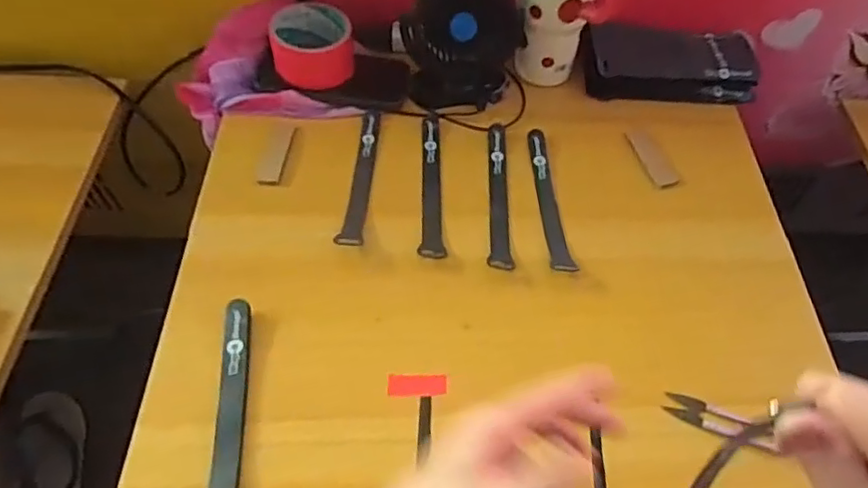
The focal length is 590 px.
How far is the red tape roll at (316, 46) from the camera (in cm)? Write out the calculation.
Endpoints: (311, 2), (311, 90)
True span ~ 9.6 cm
Span in pixels = 90 - 2 = 88 px
Depth = focal length * true span / span in pixels = 590 * 9.6 / 88 = 64.4 cm
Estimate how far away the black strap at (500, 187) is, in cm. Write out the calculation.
Endpoints: (491, 126), (501, 269)
True span ~ 14.8 cm
Span in pixels = sqrt((501 - 491)**2 + (269 - 126)**2) = 143 px
Depth = focal length * true span / span in pixels = 590 * 14.8 / 143 = 61.1 cm
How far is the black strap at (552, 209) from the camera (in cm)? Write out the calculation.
Endpoints: (529, 130), (566, 271)
True span ~ 15.0 cm
Span in pixels = sqrt((566 - 529)**2 + (271 - 130)**2) = 146 px
Depth = focal length * true span / span in pixels = 590 * 15.0 / 146 = 60.6 cm
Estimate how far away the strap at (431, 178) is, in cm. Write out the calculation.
Endpoints: (432, 115), (431, 258)
True span ~ 14.9 cm
Span in pixels = sqrt((432 - 431)**2 + (258 - 115)**2) = 143 px
Depth = focal length * true span / span in pixels = 590 * 14.9 / 143 = 61.5 cm
